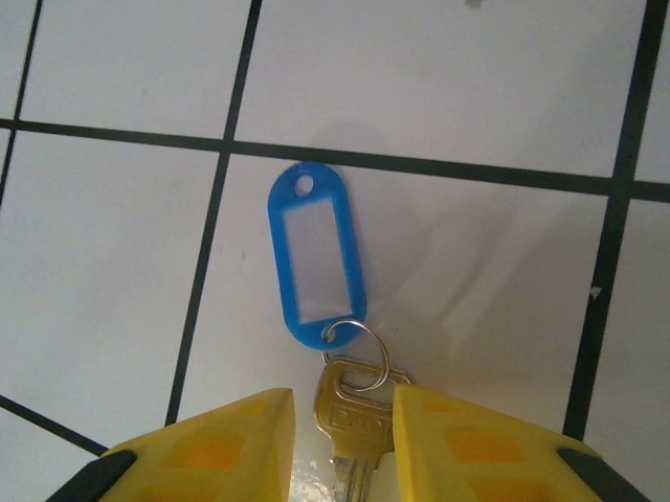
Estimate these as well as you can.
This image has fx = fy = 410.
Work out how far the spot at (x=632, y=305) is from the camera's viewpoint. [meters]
0.08 m
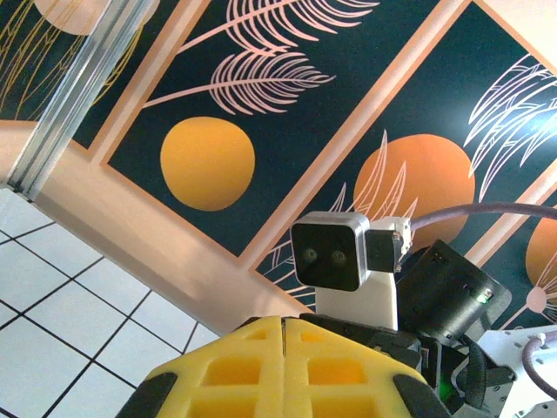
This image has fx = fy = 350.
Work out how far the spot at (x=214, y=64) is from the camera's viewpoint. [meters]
0.60 m
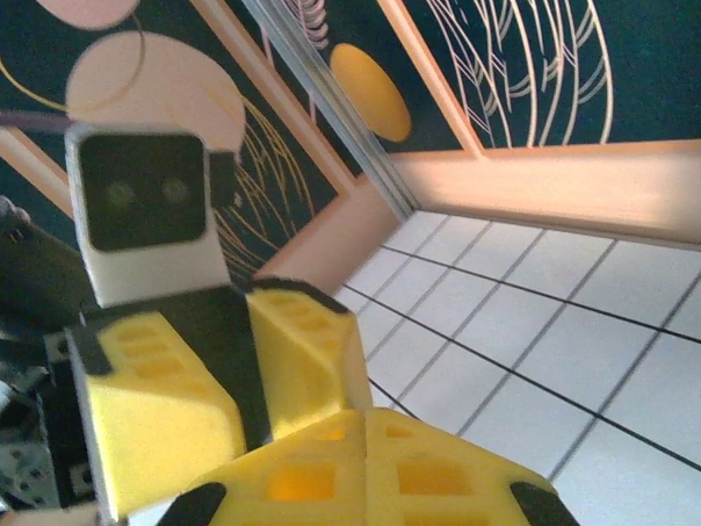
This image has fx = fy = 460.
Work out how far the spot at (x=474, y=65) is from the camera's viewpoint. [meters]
0.52 m
